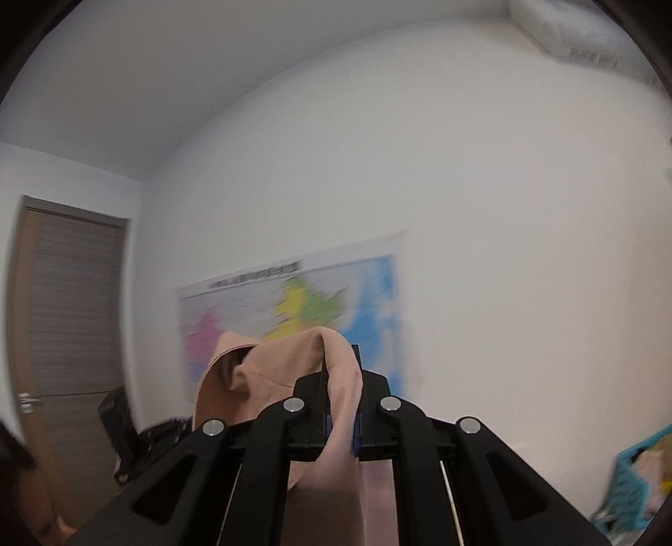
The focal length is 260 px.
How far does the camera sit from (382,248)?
60.8cm

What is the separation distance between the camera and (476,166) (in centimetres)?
51.7

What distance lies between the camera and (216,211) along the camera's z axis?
0.93 m

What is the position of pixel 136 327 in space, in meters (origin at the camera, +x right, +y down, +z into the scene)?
(-1.263, 0.225, 1.274)

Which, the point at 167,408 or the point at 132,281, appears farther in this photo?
the point at 132,281

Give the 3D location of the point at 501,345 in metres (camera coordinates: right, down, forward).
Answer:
(0.348, 0.112, 0.458)

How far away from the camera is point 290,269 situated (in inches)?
28.37

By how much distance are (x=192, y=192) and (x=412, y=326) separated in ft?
3.81

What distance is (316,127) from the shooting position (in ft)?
2.46

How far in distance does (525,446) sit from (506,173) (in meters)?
0.64

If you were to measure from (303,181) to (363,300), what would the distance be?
41.8 centimetres

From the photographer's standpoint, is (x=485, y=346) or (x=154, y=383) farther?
(x=154, y=383)

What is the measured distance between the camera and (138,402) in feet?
3.94

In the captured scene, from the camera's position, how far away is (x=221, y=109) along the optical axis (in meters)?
1.06

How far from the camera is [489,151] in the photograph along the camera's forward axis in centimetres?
50.2

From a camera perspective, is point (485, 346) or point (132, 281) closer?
point (485, 346)

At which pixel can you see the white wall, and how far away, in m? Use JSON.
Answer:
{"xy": [483, 210], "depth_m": 0.505}

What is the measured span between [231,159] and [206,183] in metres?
0.18
